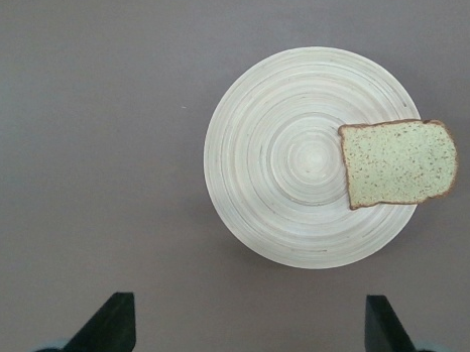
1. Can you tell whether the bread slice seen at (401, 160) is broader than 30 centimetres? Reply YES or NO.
NO
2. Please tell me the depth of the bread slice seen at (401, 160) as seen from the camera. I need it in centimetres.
Close to 49.9 centimetres.
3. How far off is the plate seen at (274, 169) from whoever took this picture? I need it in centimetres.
It's about 54.9 centimetres away.
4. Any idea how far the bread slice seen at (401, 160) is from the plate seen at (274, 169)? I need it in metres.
roughly 0.171 metres
